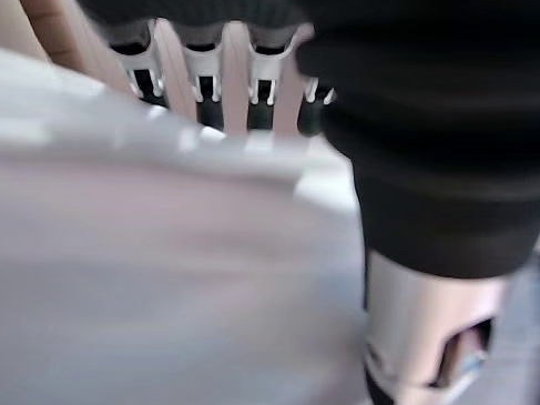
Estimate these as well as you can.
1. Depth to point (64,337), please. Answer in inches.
The depth is 3.3 in.
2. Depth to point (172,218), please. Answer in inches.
The depth is 4.3 in.
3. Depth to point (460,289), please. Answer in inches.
The depth is 2.5 in.
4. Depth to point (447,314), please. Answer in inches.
The depth is 2.6 in.
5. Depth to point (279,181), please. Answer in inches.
The depth is 4.9 in.
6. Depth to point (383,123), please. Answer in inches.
The depth is 2.1 in.
